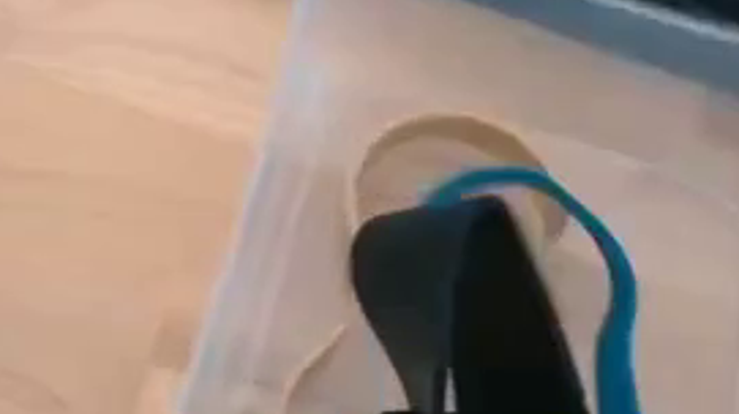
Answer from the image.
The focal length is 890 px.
pixel (148,159) depth value - 21.8 centimetres.
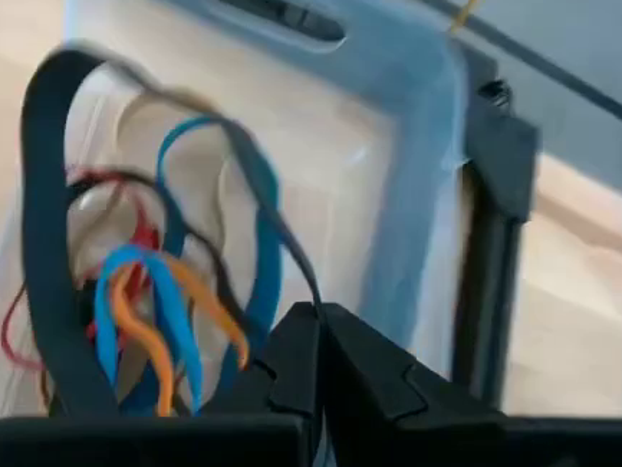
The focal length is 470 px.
pixel (355,408) depth value - 7.4 centimetres.
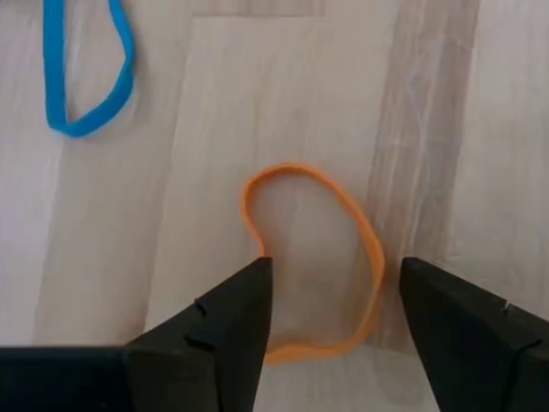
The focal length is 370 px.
pixel (427,365) depth value - 8.7 centimetres.
